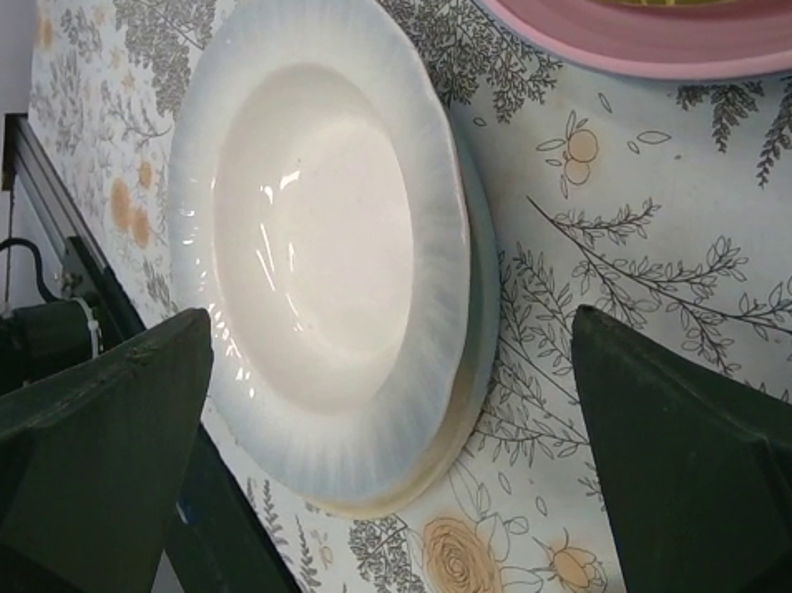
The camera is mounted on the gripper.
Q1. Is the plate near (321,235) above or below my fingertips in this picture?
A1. above

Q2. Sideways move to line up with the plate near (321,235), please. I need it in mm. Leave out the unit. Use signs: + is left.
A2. 30

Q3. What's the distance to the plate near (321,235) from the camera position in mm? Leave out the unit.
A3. 264

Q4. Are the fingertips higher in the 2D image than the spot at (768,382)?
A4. yes

